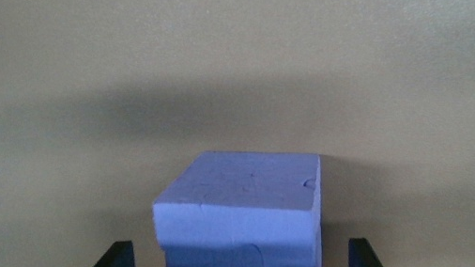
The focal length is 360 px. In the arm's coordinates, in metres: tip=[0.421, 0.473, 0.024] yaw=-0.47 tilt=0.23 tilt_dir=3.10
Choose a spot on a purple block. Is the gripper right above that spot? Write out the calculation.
Purple block: pixel (242, 252)
Going straight down, the gripper lands at: (242, 243)
Error right in the picture ≈ 0.009 m
Error up in the picture ≈ 0.019 m (measured in the arm's xy plane; from this camera angle, the point appears below the landing spot)
Picture right, in the arm's axes = (cos(yaw), sin(yaw)) = (cos(-0.47), sin(-0.47)) = (0.892, -0.453)
Picture up, in the arm's axes = (-sin(yaw), cos(yaw)) = (0.453, 0.892)
Move = error right × picture right + error up × picture up = 0.009 × (0.892, -0.453) + 0.019 × (0.453, 0.892) = (0.017, 0.013) m
Target = tip + move = (0.421, 0.473) + (0.017, 0.013) = (0.438, 0.486) m
Length of the move = √(0.017² + 0.013²) = 0.021 m
Lined up (within 0.02 m)? 0.021 ≥ 0.02, so no
